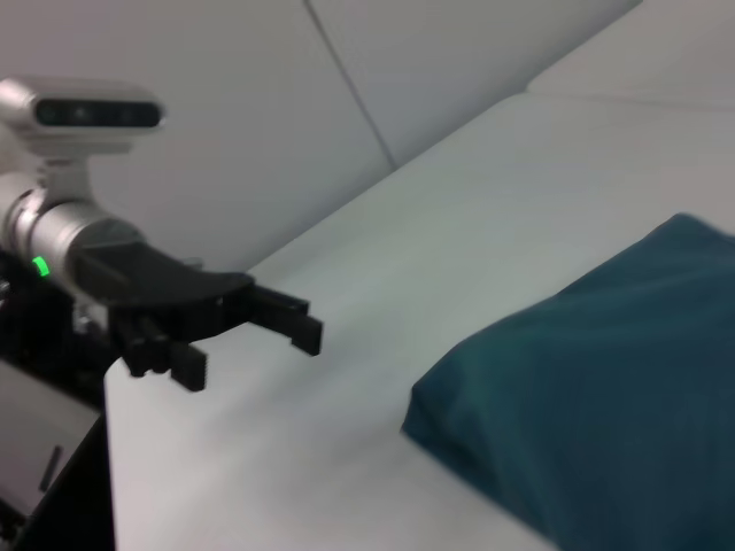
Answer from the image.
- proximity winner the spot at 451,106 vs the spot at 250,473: spot at 250,473
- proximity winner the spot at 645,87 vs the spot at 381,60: spot at 645,87
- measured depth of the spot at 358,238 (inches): 29
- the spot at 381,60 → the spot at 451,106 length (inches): 4
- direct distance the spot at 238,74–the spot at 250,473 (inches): 19
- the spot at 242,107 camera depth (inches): 32
